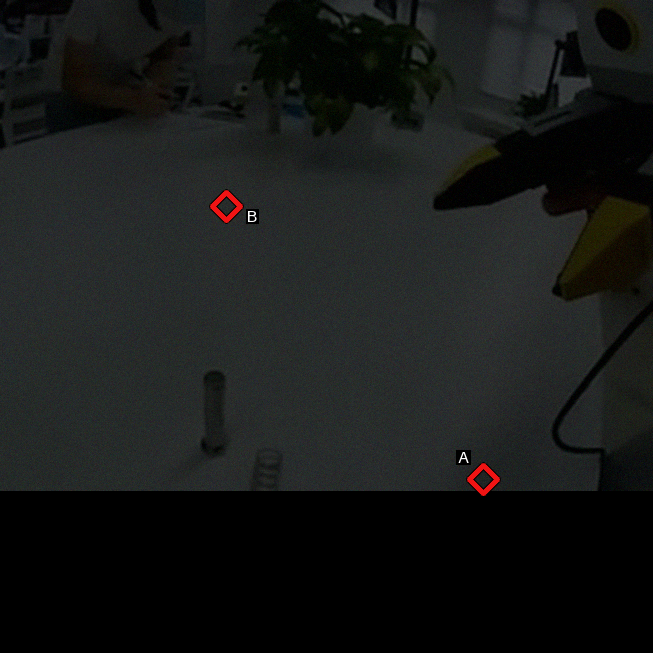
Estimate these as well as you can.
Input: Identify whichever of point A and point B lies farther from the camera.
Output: point B
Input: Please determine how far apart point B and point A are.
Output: 448 millimetres
